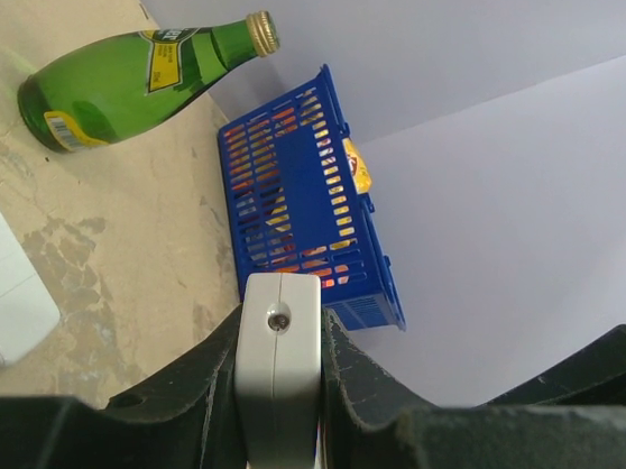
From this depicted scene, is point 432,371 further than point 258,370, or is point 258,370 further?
point 432,371

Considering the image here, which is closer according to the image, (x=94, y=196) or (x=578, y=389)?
(x=578, y=389)

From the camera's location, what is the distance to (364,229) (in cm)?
57.4

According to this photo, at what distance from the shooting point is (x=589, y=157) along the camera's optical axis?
2.728 feet

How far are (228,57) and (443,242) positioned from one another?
0.646 meters

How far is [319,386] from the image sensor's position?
10.1 cm

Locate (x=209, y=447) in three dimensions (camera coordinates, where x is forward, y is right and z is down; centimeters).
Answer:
(7.3, -1.8, 3.6)

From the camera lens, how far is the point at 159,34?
296 millimetres

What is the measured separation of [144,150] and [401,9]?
1.507 ft

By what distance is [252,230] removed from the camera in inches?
25.31

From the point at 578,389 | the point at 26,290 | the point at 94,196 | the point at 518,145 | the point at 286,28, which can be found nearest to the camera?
the point at 578,389

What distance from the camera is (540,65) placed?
0.866 meters

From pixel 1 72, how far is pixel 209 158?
0.366m

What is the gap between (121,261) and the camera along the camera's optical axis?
370 mm

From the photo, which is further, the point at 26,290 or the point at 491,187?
the point at 491,187

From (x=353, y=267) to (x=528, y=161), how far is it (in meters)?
0.514

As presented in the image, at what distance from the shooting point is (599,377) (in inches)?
7.74

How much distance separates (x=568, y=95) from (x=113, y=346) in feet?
3.114

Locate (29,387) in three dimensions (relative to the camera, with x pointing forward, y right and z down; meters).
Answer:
(0.248, -0.164, 0.089)

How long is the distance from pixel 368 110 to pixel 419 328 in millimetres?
440

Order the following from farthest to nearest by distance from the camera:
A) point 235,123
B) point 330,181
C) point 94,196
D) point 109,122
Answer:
point 235,123 > point 330,181 > point 94,196 > point 109,122

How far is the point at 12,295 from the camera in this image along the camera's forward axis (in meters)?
0.234

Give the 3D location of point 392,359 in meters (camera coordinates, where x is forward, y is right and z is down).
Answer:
(0.798, 0.145, 0.230)
